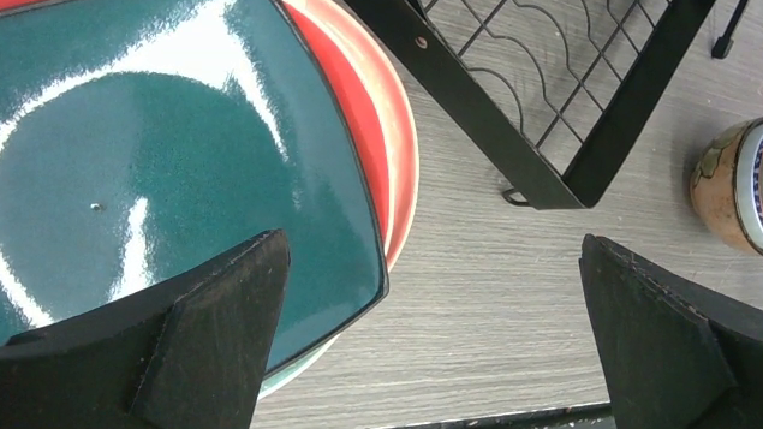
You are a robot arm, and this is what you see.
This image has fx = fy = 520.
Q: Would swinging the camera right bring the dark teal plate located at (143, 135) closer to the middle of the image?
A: no
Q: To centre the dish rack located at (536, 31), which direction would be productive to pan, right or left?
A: right
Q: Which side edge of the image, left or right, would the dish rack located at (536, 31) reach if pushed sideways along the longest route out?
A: left
